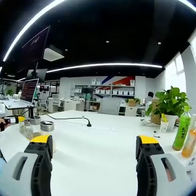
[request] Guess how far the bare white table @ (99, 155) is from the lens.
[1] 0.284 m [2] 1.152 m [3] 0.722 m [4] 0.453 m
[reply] 1
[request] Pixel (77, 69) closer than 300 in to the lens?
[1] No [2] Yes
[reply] 2
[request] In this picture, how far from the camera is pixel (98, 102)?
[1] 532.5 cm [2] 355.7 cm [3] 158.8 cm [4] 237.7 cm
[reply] 1
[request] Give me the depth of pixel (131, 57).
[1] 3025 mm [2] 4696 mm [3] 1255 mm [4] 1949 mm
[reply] 1
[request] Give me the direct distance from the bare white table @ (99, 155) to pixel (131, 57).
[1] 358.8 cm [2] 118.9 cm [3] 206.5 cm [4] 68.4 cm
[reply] 1
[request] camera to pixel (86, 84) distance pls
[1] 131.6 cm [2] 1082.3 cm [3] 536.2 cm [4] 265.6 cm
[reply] 3
